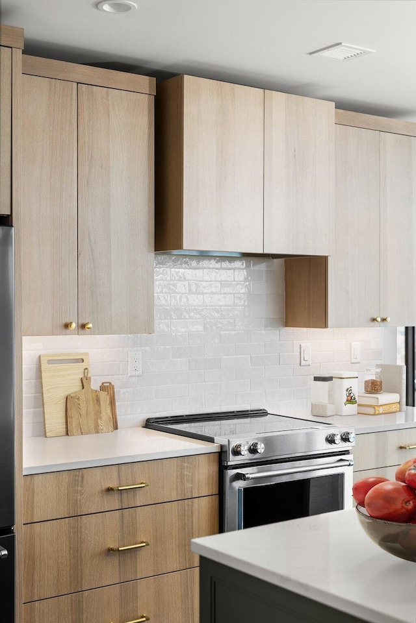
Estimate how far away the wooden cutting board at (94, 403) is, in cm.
343.2
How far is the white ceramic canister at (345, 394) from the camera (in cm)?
401.6
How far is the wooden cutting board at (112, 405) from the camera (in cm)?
351.6
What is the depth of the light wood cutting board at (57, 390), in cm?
337.1
